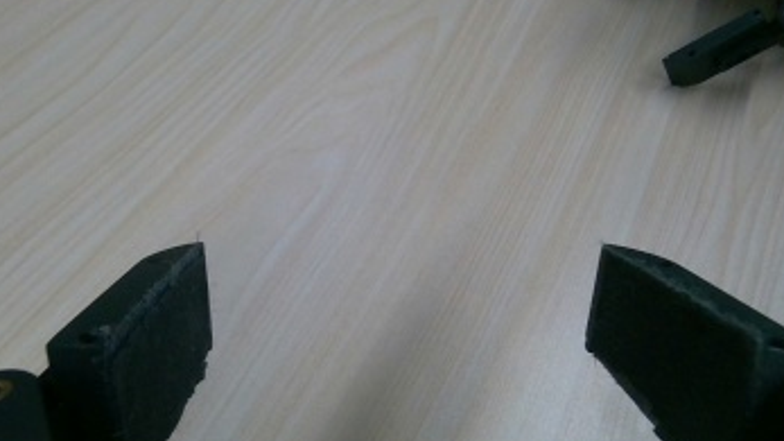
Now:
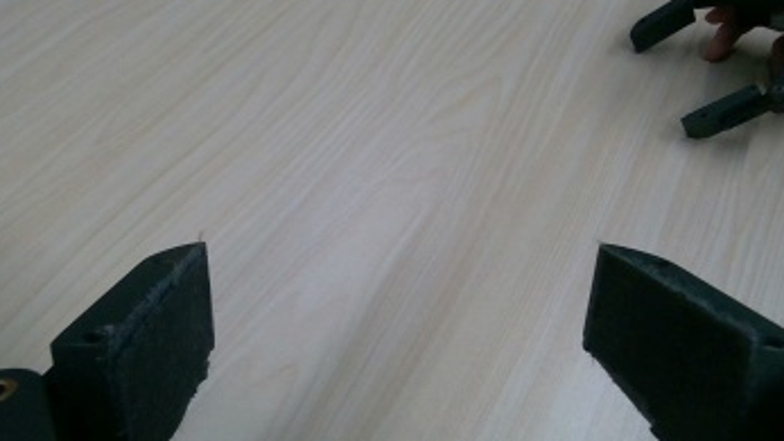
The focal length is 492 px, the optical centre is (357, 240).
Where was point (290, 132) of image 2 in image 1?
[158, 91]
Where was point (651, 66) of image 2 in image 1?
[627, 0]
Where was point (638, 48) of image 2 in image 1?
out of view
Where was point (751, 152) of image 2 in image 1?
[752, 102]
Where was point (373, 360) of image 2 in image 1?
[239, 398]
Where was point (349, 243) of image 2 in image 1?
[220, 234]
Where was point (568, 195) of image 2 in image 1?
[518, 162]
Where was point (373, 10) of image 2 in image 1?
out of view
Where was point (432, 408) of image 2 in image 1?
out of view
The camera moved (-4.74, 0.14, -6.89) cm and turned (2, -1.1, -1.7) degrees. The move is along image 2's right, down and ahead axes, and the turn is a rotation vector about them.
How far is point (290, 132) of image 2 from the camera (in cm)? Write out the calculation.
In image 1: (158, 91)
Lens distortion: small
Corrected for the turn = (158, 91) rotated by (-2, 1.1, 1.7) degrees = (175, 105)
Disparity in x = 175 − 290 = -115 px
Pixels from centre = 175 − 357 = -182 px
Depth = (focal length × move right − pixels from centre × move ahead) ÷ disparity = (492 × (-4.74) − (-182) × (-6.89)) ÷ (-115) = (-2332.08 − 1253.98) ÷ (-115) = -3586.06 ÷ (-115) = 31.2 cm
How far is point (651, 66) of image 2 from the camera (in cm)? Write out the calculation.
In image 1: (627, 0)
Lens distortion: small
Corrected for the turn = (627, 0) rotated by (-2, 1.1, 1.7) degrees = (642, 27)
Disparity in y = 27 − 66 = -39 px
Pixels from centre = 27 − 240 = -213 px
Depth = (focal length × move down − pixels from centre × move ahead) ÷ disparity = (492 × 0.14 − (-213) × (-6.89)) ÷ (-39) = (68.88 − 1467.57) ÷ (-39) = -1398.69 ÷ (-39) = 35.9 cm
